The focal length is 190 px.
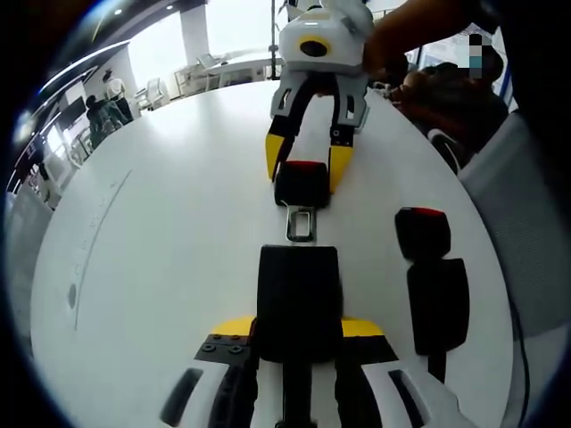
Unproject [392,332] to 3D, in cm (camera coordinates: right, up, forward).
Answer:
(7.4, -8.0, 11.5)

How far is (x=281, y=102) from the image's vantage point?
0.169 meters

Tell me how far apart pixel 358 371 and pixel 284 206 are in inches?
5.90

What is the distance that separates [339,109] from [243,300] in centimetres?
19.0

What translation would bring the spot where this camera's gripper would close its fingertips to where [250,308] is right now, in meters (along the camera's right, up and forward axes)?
(-0.037, -0.001, 0.013)

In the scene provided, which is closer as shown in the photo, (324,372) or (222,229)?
(324,372)

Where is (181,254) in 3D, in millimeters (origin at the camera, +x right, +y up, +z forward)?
(-106, -25, 152)

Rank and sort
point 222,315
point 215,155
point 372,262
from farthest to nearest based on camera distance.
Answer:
point 215,155
point 372,262
point 222,315

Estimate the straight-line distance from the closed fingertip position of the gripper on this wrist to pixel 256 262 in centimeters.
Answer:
5.7

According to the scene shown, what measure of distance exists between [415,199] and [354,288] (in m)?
0.133

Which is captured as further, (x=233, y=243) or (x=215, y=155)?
(x=215, y=155)

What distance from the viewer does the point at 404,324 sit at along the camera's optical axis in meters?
0.117

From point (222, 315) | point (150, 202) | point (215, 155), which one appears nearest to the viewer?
point (222, 315)

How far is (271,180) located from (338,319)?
15.4 centimetres

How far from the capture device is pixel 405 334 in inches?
4.43

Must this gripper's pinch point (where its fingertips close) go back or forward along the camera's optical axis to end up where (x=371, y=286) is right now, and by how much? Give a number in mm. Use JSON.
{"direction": "forward", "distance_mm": 21}

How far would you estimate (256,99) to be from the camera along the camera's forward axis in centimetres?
36.2

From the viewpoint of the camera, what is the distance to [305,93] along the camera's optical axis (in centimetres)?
16.8

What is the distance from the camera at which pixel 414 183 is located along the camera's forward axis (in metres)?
0.202

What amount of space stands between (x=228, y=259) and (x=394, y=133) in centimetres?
32.9

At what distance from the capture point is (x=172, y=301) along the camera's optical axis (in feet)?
0.420

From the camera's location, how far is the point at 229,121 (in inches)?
11.57

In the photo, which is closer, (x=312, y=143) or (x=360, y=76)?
(x=360, y=76)

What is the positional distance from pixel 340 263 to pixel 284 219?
63 mm

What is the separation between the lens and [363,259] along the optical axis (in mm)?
149

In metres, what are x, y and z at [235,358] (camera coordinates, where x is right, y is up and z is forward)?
(-0.025, -0.054, 0.062)

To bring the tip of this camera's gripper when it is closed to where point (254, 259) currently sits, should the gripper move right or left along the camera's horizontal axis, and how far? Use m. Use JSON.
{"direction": "left", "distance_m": 0.037}
